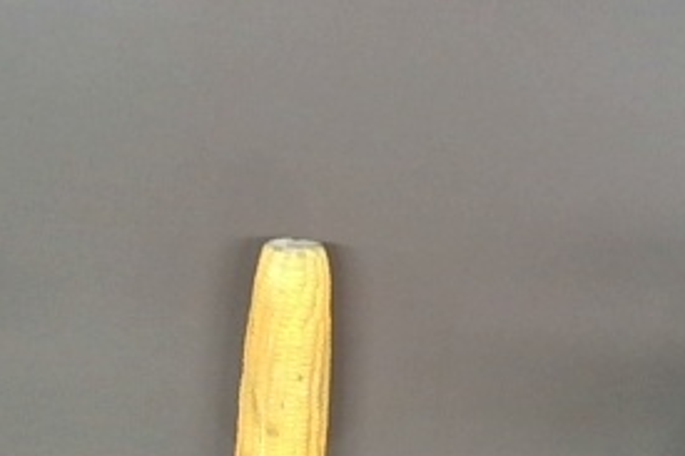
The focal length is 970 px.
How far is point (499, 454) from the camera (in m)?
0.585
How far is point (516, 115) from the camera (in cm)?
55.3
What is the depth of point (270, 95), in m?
0.545
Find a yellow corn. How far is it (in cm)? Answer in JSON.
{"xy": [280, 454], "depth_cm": 53.2}
